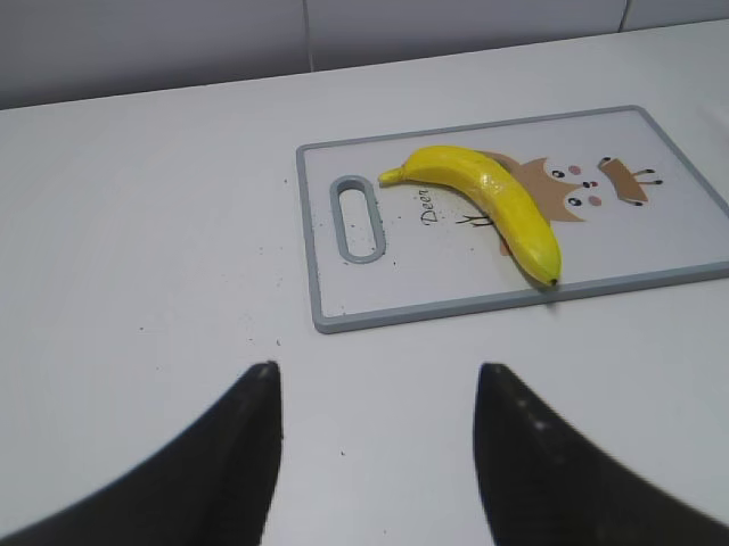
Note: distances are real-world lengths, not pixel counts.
Pixel (33, 32) and pixel (171, 89) sit about 15.4 centimeters from each other.
Measured from the camera, pixel (171, 89) is 70.6 centimeters away.
The distance of pixel (85, 513) from pixel (648, 269) is about 46.6 centimeters.
